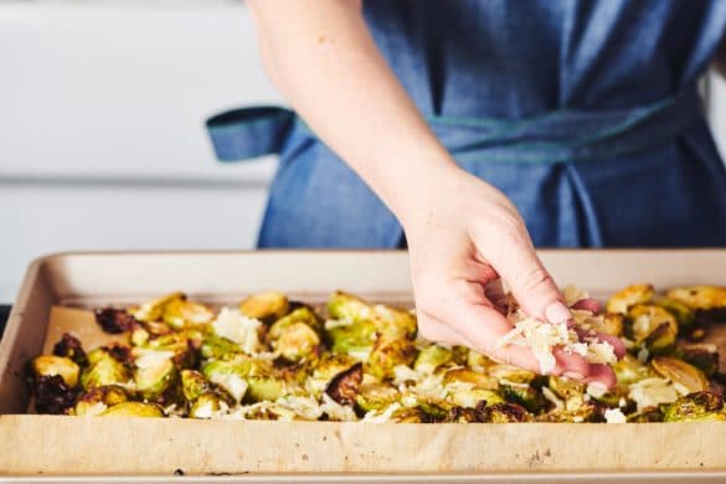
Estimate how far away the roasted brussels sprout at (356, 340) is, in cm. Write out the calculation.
Edge pixels: (328, 336), (379, 336)
Real size ~ 5.3 cm
Size in the image = 379 - 328 = 51 px
Focal length ~ 1150 px
Distance = focal length * real size / size in the image = 1150 * 5.3 / 51 = 119.5 cm
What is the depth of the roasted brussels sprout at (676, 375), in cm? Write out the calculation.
Edge pixels: (651, 361), (709, 388)
Real size ~ 6.4 cm
Size in the image = sqrt((709 - 651)**2 + (388 - 361)**2) = 64 px
Distance = focal length * real size / size in the image = 1150 * 6.4 / 64 = 115.0 cm
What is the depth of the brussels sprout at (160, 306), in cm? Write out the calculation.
Edge pixels: (133, 317), (187, 298)
Real size ~ 6.3 cm
Size in the image = sqrt((187 - 133)**2 + (317 - 298)**2) = 57 px
Distance = focal length * real size / size in the image = 1150 * 6.3 / 57 = 127.1 cm
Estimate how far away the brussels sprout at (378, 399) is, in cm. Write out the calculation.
Edge pixels: (355, 399), (400, 395)
Real size ~ 4.4 cm
Size in the image = sqrt((400 - 355)**2 + (399 - 395)**2) = 45 px
Distance = focal length * real size / size in the image = 1150 * 4.4 / 45 = 112.4 cm
